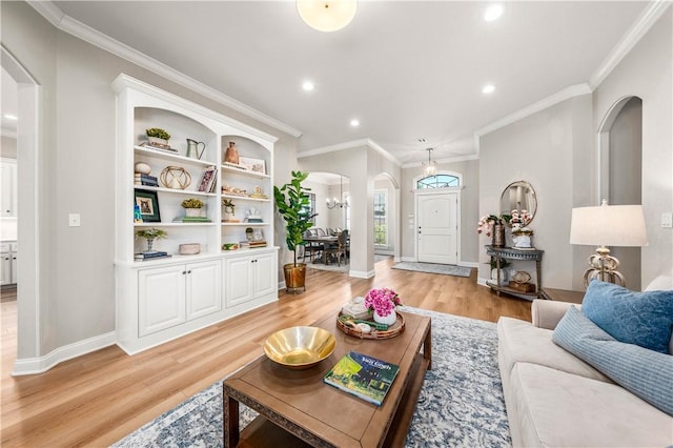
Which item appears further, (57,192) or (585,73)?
(585,73)

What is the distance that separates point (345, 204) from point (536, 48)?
6.13 metres

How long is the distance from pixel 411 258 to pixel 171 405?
6.44 metres

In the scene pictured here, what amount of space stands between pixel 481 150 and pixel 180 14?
15.9 ft

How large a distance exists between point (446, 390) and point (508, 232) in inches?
137

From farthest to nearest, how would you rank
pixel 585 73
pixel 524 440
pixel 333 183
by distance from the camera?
1. pixel 333 183
2. pixel 585 73
3. pixel 524 440

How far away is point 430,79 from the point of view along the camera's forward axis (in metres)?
2.95

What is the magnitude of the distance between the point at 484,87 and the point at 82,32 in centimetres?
433

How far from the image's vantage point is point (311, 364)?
1204mm

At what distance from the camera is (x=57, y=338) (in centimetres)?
208

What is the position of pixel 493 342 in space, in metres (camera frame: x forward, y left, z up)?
(2.39, -1.56, -1.18)

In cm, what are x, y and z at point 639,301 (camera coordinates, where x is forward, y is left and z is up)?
(126, -159, -40)

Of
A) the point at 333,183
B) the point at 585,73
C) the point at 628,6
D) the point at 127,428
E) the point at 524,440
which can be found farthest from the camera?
the point at 333,183

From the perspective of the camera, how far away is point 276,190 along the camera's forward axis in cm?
399

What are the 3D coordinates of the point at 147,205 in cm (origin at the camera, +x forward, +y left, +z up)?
(253, 199, 19)

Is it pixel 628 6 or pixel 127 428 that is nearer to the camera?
pixel 127 428

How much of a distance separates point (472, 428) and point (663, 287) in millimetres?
1380

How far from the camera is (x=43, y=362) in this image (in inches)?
76.2

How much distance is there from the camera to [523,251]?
357 centimetres

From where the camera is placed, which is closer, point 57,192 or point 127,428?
point 127,428

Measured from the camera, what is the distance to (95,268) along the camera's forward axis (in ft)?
7.50

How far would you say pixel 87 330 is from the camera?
2.24 metres

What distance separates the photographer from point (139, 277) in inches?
88.4
